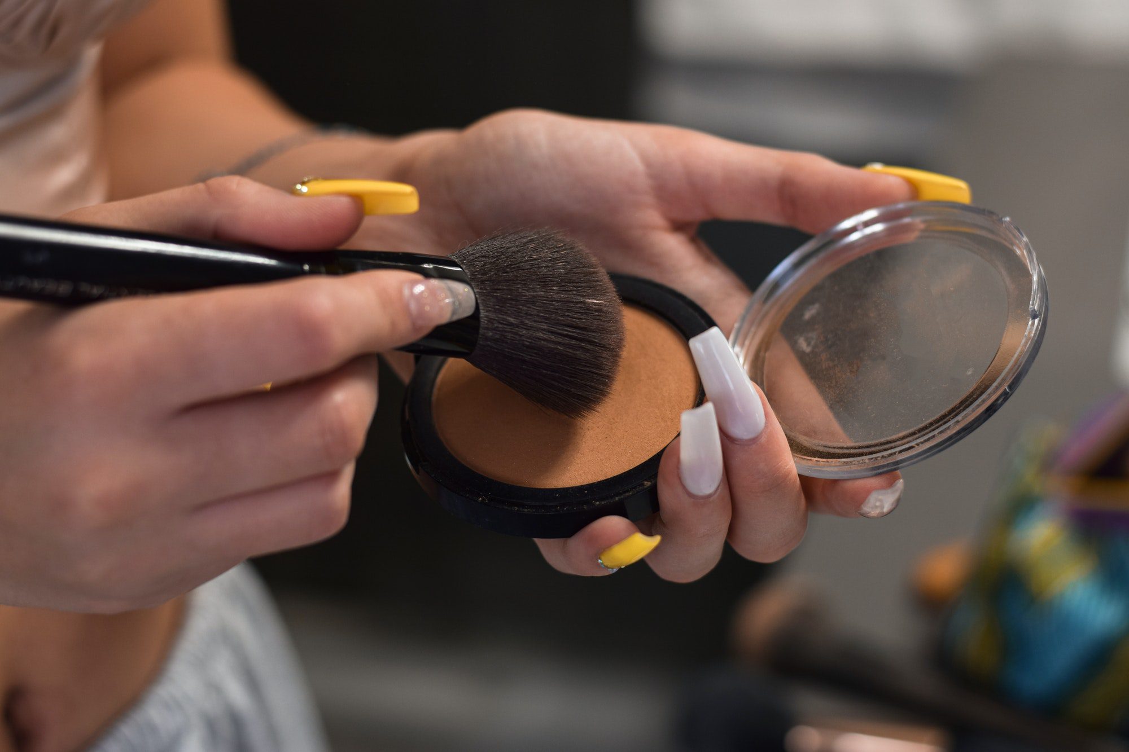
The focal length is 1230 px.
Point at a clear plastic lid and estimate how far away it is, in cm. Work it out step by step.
Pixel: (893, 333)
Edges: (773, 408), (1033, 252)
Size in the image = √((1033 - 773)² + (408 - 252)²) = 303 px
Physical size ≈ 7.1 cm
Distance = focal length × physical size / size in the image = 1230 × 7.1 / 303 = 28.8 cm
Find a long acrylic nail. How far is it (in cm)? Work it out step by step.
Pixel: (727, 385)
Edges: (702, 332), (752, 437)
Size in the image = √((752 - 702)² + (437 - 332)²) = 116 px
Physical size ≈ 2.4 cm
Distance = focal length × physical size / size in the image = 1230 × 2.4 / 116 = 25.4 cm
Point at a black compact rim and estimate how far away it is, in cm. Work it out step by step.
Pixel: (537, 500)
Edges: (440, 505), (711, 324)
Size in the image = √((711 - 440)² + (505 - 324)²) = 326 px
Physical size ≈ 6.9 cm
Distance = focal length × physical size / size in the image = 1230 × 6.9 / 326 = 26.0 cm
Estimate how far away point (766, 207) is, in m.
0.32
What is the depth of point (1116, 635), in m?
0.39
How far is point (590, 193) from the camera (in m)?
0.32
